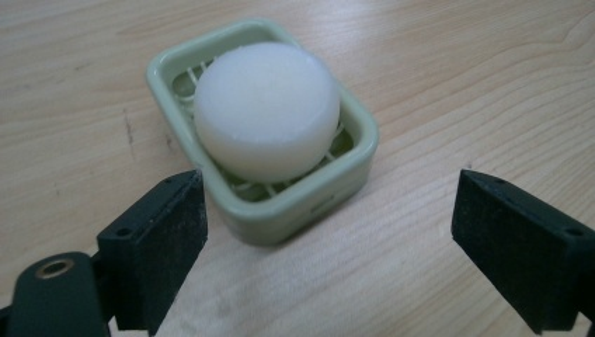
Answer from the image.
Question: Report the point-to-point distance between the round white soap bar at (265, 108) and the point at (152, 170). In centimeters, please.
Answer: ~8.6 cm.

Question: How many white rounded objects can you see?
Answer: There is one white rounded object.

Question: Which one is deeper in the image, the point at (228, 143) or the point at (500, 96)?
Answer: The point at (500, 96).

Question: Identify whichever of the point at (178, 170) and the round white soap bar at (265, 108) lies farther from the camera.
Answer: The point at (178, 170).

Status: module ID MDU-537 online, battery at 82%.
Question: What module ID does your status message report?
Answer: The module ID is MDU-537.

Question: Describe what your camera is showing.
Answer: A smooth, rounded white object that looks like soap sits in a pale green slotted dish on a light wood-grain surface, with two black gripper fingers in the foreground.

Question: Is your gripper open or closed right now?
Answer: It is open.

